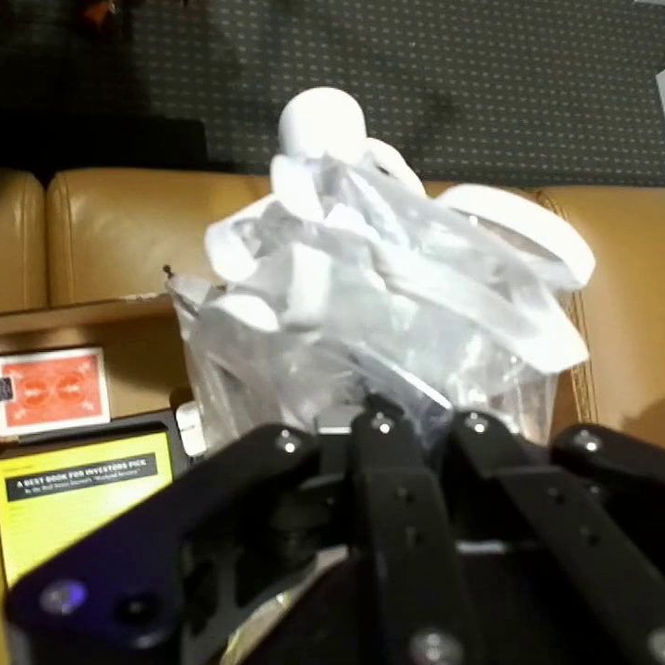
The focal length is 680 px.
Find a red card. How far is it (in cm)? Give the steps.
Pixel: (57, 400)
Edge pixels: (10, 395), (106, 385)
Apparent size = sqrt((106 - 10)**2 + (395 - 385)**2) = 97 px
Real size ~ 7.9 cm
Distance from the camera = focal length * real size / apparent size = 680 * 7.9 / 97 = 55.4 cm
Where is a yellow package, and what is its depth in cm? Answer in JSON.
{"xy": [66, 488], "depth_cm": 56.0}
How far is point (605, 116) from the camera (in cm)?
154.0
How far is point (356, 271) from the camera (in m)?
0.153
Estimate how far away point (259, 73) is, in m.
1.272
